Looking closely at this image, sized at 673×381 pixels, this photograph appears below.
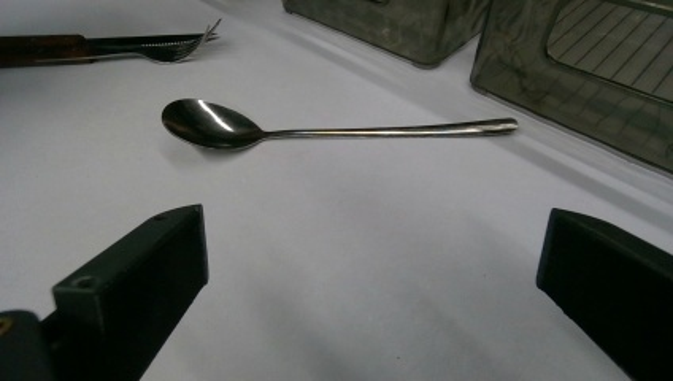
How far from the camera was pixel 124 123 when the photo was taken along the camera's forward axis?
0.209 metres

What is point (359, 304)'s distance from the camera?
0.418ft

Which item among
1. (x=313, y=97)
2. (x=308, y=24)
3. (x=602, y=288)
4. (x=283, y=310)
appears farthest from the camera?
(x=308, y=24)

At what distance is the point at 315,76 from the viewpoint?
0.221 metres

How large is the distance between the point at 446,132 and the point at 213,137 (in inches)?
4.74

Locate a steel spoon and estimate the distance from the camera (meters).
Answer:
(262, 132), 0.189 meters

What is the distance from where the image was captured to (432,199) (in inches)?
6.04

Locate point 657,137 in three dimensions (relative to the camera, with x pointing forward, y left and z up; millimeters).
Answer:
(149, -140, 23)

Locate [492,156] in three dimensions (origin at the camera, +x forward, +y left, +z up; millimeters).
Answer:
(166, -76, 17)

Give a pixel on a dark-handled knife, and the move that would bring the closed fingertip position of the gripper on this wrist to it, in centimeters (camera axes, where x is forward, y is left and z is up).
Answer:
[38,50], offset (14.3, 23.0, 11.1)

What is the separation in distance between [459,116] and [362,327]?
12.3cm

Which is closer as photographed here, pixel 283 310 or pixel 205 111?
pixel 283 310

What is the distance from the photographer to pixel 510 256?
0.133m

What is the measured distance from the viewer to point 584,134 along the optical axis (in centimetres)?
16.9

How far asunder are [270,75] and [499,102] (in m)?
0.140

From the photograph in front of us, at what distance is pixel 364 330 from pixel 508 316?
0.166 ft

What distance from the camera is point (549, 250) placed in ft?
0.244

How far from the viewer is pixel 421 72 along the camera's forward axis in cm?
21.3

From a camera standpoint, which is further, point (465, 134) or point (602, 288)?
point (465, 134)
